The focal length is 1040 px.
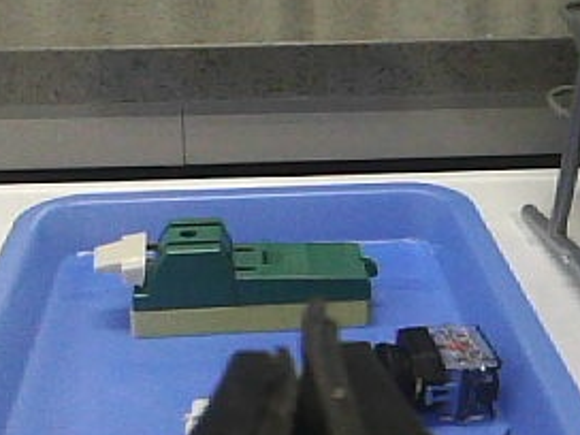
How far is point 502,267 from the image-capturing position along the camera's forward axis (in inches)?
21.07

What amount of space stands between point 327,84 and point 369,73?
0.030m

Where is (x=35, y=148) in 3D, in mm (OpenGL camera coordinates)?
(-176, 48, -722)

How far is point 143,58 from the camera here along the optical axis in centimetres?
69.7

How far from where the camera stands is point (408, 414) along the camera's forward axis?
97 mm

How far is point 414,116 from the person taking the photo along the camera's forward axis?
2.370 feet

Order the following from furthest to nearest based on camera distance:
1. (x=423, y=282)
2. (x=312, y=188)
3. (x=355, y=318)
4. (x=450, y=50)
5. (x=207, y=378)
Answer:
(x=450, y=50) → (x=312, y=188) → (x=423, y=282) → (x=355, y=318) → (x=207, y=378)

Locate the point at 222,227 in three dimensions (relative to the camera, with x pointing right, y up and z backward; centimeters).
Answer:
(-3.5, -0.5, -53.9)

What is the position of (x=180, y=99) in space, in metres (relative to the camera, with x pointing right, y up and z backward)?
(-0.075, 0.081, -0.710)

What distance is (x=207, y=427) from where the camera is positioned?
3.86 inches

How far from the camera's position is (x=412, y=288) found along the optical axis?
22.63 inches

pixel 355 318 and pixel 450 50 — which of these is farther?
pixel 450 50

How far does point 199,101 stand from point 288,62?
67mm

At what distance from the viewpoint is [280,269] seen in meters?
0.530

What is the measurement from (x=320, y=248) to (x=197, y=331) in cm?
7.9

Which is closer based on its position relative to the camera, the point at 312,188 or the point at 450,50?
the point at 312,188

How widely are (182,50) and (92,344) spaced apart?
0.809 ft

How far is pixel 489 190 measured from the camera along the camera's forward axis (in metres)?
0.701

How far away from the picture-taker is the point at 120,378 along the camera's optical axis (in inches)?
19.54

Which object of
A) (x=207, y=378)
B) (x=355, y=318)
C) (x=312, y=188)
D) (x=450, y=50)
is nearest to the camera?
(x=207, y=378)

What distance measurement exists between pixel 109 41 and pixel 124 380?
0.293 m

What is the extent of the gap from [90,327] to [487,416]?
0.207m
